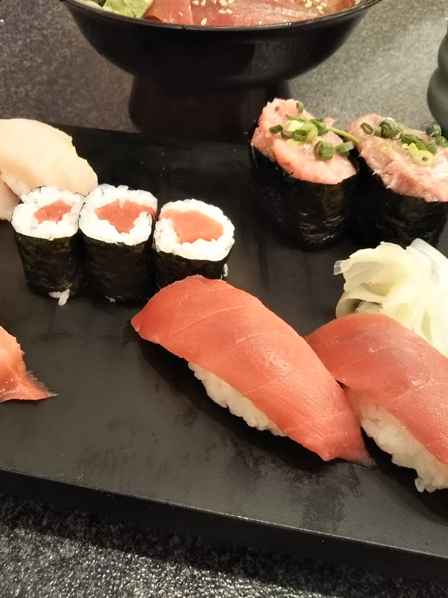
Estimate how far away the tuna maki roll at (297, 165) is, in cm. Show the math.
Opposite edges: (299, 102), (299, 247)
Physical span ≈ 5.7 cm
Apparent span = 247 - 102 = 145 px
Focal length ≈ 690 px
Distance = focal length * physical span / apparent span = 690 * 5.7 / 145 = 27.1 cm
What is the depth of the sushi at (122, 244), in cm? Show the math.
Opposite edges: (119, 185), (115, 301)
Physical span ≈ 4.3 cm
Apparent span = sqrt((119 - 115)^2 + (301 - 185)^2) = 116 px
Distance = focal length * physical span / apparent span = 690 * 4.3 / 116 = 25.6 cm
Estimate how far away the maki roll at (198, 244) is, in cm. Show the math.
Opposite edges: (192, 199), (192, 275)
Physical span ≈ 2.8 cm
Apparent span = 275 - 199 = 76 px
Distance = focal length * physical span / apparent span = 690 * 2.8 / 76 = 25.4 cm
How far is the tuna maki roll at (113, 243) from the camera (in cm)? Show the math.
Opposite edges: (119, 185), (114, 302)
Physical span ≈ 4.3 cm
Apparent span = sqrt((119 - 114)^2 + (302 - 185)^2) = 117 px
Distance = focal length * physical span / apparent span = 690 * 4.3 / 117 = 25.4 cm
